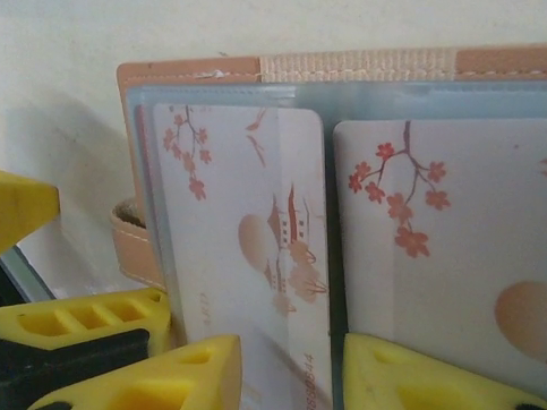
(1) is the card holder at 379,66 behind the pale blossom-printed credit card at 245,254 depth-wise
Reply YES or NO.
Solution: NO
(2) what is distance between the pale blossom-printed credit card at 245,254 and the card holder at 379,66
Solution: My estimate is 4.9 centimetres.
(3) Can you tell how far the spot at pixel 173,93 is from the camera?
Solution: 10.7 centimetres.
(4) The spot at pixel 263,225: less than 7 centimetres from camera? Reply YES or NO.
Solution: NO
